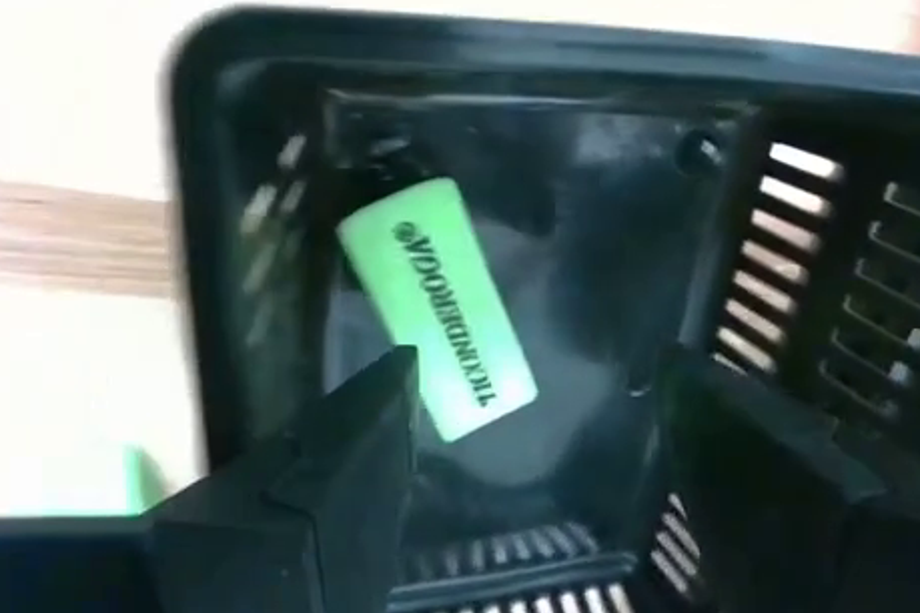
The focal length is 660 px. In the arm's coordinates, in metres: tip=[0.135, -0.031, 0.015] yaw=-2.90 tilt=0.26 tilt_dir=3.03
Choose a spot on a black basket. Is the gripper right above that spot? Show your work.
Black basket: at (782, 205)
Where the gripper would land: (513, 312)
Error right in the picture: about 0.050 m
Error up in the picture: about 0.022 m
Picture right, in the arm's axes = (cos(yaw), sin(yaw)) = (cos(-2.90), sin(-2.90)) = (-0.971, -0.239)
Picture up, in the arm's axes = (-sin(yaw), cos(yaw)) = (0.239, -0.971)
Move = error right * picture right + error up * picture up = 0.050 * (-0.971, -0.239) + 0.022 * (0.239, -0.971) = (-0.043, -0.033) m
New position = tip + move = (0.135, -0.031) + (-0.043, -0.033) = (0.092, -0.064) m
Distance to move = sqrt((-0.043)^2 + (-0.033)^2) = 0.054 m
Lined up (within 0.02 m)? 0.054 >= 0.02, so no
